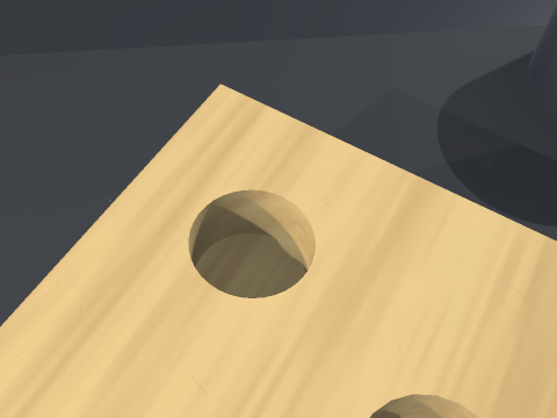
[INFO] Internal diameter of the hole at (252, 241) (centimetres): 3.1
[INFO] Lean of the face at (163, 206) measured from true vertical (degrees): 90
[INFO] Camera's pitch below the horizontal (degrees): 55
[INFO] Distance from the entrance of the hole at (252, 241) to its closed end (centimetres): 2.1
